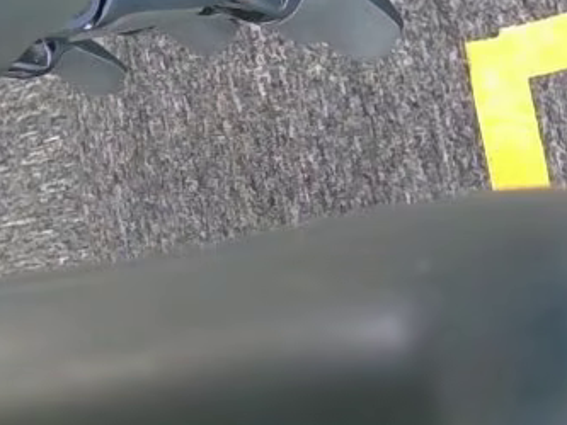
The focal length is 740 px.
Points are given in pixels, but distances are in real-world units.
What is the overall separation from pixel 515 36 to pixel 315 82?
13.9cm

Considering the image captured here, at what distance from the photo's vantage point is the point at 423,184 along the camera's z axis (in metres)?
0.527

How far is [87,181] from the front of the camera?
59.6 centimetres

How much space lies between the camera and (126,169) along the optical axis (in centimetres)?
58.7

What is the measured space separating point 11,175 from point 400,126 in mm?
331

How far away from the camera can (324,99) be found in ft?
1.793

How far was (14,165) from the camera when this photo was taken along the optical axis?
0.617 meters

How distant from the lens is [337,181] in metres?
0.541

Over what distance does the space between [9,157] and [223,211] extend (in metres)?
0.205

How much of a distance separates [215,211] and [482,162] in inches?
7.76

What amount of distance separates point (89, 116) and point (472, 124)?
0.301 m

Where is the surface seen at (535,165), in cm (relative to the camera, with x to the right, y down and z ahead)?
(16.7, -3.1, 50.9)

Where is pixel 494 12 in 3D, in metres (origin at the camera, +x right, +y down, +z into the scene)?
(0.143, -0.137, 0.520)

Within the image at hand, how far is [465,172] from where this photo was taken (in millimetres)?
520

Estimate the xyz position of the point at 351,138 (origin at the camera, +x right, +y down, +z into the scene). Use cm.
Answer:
(4.8, -5.4, 54.1)

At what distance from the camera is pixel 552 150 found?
0.507 meters

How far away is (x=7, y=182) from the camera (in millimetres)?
619
